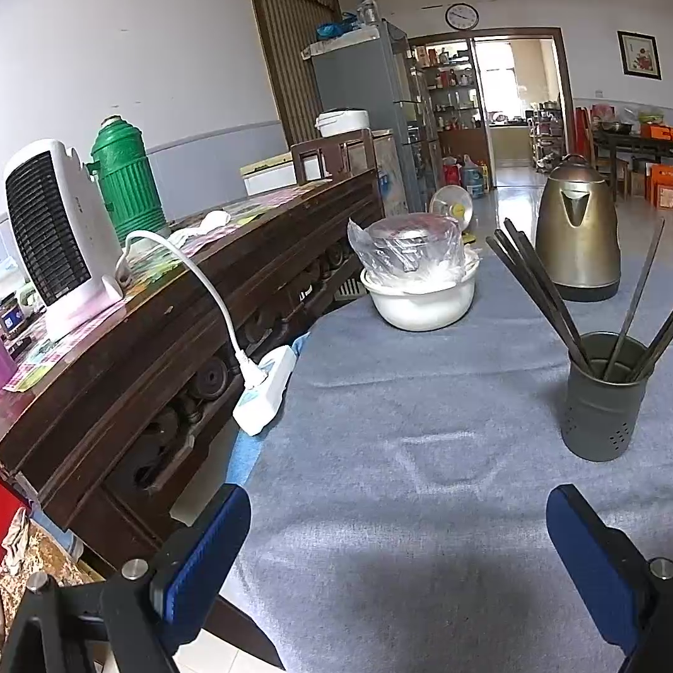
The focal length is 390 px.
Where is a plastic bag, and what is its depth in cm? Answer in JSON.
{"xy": [415, 251], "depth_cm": 49.7}
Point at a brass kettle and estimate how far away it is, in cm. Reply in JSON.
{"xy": [576, 222], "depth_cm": 50.5}
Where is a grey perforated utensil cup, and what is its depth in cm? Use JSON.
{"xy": [601, 410], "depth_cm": 29.7}
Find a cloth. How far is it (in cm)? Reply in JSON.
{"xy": [404, 578], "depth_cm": 28.4}
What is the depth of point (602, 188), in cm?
48.4
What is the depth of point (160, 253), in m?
0.562
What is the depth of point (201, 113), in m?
1.415
